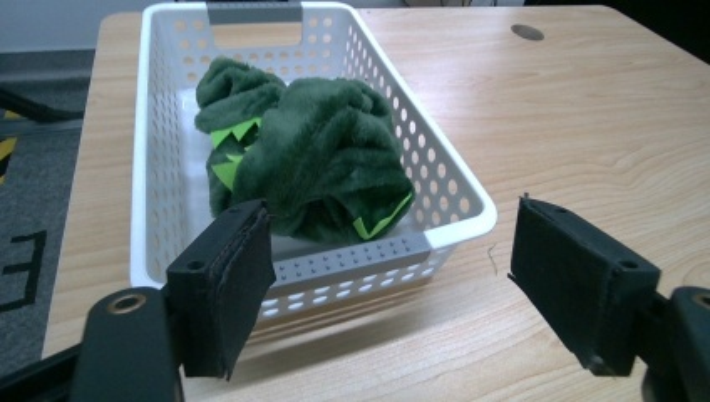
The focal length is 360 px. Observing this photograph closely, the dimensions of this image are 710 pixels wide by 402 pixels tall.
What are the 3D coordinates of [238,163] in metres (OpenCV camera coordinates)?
(-0.057, -0.018, 0.180)

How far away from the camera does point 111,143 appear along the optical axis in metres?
0.286

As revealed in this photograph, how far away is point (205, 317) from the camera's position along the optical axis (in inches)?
2.61

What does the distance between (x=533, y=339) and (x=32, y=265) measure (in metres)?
1.053

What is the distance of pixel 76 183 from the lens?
0.845ft

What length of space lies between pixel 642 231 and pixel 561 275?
28.9 centimetres

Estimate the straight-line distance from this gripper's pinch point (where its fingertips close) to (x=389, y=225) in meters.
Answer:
0.112

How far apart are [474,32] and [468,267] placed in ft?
1.267

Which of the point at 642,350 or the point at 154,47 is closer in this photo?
the point at 642,350

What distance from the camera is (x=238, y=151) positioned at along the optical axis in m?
0.213

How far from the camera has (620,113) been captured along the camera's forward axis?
41.5 centimetres

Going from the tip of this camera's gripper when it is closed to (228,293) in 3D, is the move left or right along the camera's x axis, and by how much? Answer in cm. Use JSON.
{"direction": "left", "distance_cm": 3.6}

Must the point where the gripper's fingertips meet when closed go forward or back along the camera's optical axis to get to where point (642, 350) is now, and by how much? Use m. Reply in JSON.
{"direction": "back", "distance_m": 0.046}

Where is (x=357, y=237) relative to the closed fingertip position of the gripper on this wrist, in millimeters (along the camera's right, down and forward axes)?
(-8, 16, 110)

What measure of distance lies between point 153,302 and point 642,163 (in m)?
0.441

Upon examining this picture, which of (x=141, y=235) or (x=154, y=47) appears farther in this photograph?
(x=154, y=47)

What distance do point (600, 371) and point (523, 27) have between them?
59.2 centimetres

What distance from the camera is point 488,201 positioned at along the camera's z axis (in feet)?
0.632

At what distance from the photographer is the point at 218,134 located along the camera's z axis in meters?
0.231

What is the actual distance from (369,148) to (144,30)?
187 millimetres

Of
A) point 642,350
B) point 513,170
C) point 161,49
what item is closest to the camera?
point 642,350

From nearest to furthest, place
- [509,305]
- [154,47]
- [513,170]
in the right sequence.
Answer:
[509,305] → [154,47] → [513,170]

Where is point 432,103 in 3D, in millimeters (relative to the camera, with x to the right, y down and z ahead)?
(83, -102, 379)

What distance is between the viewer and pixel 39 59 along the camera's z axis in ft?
4.207

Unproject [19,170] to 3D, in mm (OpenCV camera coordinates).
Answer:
(-926, -84, 997)

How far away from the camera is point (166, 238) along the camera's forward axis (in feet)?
0.618
